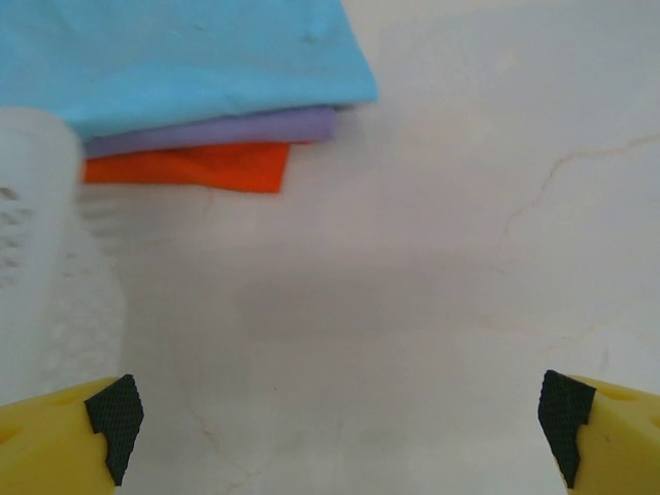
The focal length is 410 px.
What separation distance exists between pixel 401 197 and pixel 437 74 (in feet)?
0.357

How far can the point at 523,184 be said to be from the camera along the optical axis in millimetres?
242

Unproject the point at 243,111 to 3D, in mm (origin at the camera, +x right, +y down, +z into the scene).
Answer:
(-49, -77, 230)

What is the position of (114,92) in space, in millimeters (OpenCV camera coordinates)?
(-116, -83, 217)

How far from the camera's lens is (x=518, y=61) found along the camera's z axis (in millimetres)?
288

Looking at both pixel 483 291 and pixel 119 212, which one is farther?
pixel 119 212

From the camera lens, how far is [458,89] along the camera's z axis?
0.923ft

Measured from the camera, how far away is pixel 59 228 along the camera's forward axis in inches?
5.49

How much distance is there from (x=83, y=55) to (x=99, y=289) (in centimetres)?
15.4

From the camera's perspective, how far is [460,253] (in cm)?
22.6

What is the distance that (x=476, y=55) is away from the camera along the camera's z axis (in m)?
0.295

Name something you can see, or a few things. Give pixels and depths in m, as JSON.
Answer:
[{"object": "lavender t-shirt", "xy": [217, 131], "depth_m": 0.239}, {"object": "sky-blue t-shirt", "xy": [186, 57], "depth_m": 0.231}, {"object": "orange cloth", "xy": [191, 167], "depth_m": 0.252}]

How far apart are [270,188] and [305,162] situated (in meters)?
0.031

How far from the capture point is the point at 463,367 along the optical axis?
19.8 cm

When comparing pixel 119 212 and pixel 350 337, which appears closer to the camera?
pixel 350 337

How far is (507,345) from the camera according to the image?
201 millimetres

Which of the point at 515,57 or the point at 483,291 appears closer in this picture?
the point at 483,291

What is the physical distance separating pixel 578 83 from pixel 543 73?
0.075ft
